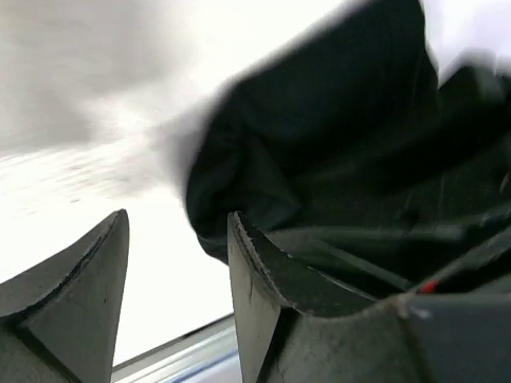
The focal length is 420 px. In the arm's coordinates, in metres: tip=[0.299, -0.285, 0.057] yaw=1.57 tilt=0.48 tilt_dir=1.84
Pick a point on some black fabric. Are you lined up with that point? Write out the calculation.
Black fabric: pixel (361, 72)
Going straight down, the gripper lands at: (135, 144)
Error right in the image ~ 0.112 m
Error up in the image ~ 0.012 m
Image right, in the arm's axes = (cos(yaw), sin(yaw)) = (cos(1.57), sin(1.57)) = (0.001, 1.000)
Image up, in the arm's axes = (-sin(yaw), cos(yaw)) = (-1.000, 0.001)
Move = error right * image right + error up * image up = 0.112 * (0.001, 1.000) + 0.012 * (-1.000, 0.001) = (-0.012, 0.112) m
New position = tip + move = (0.299, -0.285) + (-0.012, 0.112) = (0.287, -0.173) m
Length of the move = sqrt((-0.012)**2 + 0.112**2) = 0.113 m
Lined up (within 0.02 m)? 0.113 >= 0.02, so no
